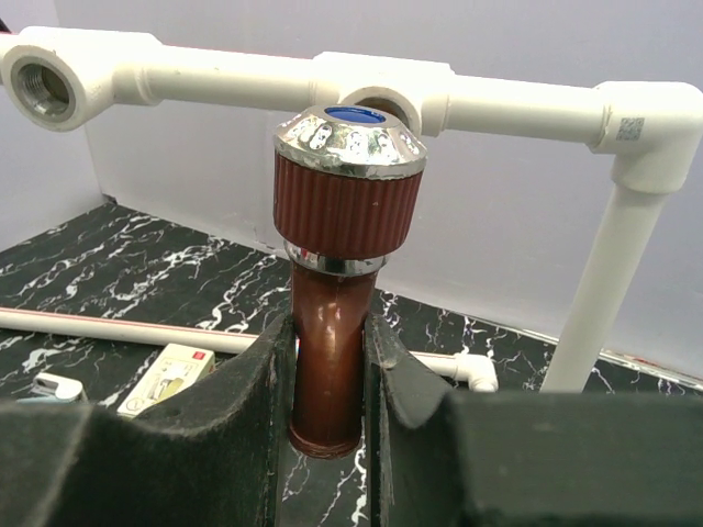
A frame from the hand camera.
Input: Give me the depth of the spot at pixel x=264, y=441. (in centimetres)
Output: approx. 9.2cm
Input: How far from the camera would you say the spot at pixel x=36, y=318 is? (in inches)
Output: approx. 23.7in
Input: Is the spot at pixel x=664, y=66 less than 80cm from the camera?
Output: yes
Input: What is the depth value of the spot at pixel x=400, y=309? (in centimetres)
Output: approx. 70.2cm
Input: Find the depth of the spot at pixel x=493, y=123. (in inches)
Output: approx. 8.7in
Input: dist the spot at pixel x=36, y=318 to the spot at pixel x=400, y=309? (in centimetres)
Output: approx. 48.2cm
